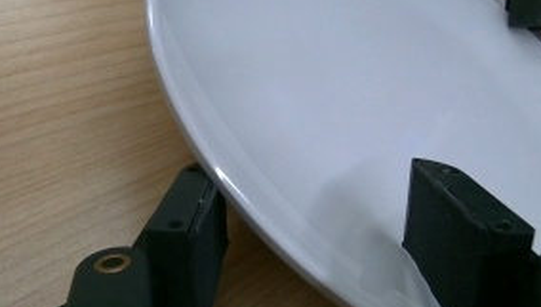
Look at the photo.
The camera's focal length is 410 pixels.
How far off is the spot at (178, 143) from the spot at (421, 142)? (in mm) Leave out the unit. 94
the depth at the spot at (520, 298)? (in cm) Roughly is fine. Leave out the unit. 7
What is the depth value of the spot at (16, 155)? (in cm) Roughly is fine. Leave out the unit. 12
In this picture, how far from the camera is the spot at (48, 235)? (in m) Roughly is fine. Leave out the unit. 0.11
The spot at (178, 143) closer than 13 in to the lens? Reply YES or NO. YES
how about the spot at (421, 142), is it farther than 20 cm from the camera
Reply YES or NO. NO
